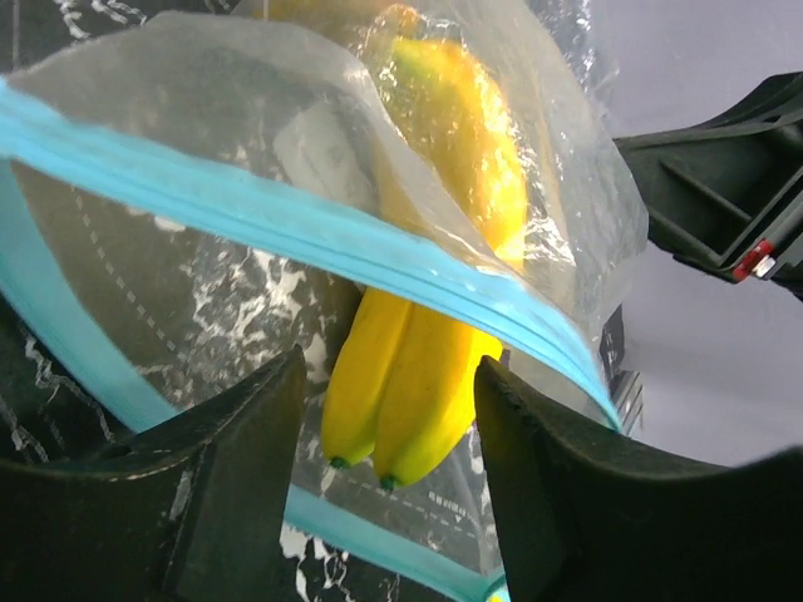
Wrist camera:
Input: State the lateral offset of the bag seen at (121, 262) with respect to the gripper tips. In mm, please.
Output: left by 80 mm
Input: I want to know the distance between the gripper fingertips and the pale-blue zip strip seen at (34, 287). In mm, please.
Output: about 99 mm
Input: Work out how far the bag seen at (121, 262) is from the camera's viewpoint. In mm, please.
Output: about 147 mm
